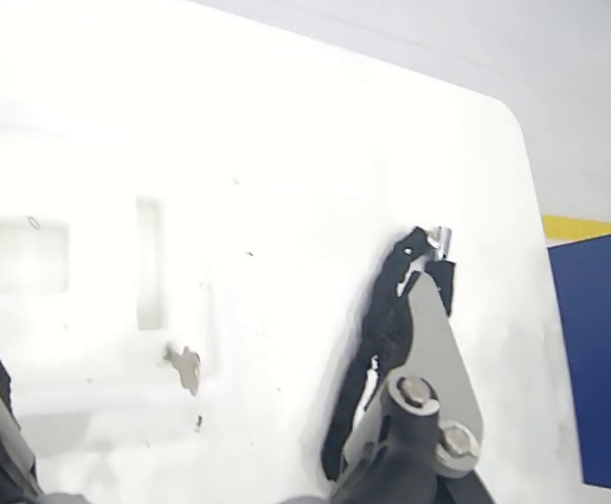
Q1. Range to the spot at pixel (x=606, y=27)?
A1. About 278.1 cm.

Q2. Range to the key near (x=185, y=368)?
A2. About 31.6 cm.

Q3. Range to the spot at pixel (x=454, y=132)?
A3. About 59.3 cm.

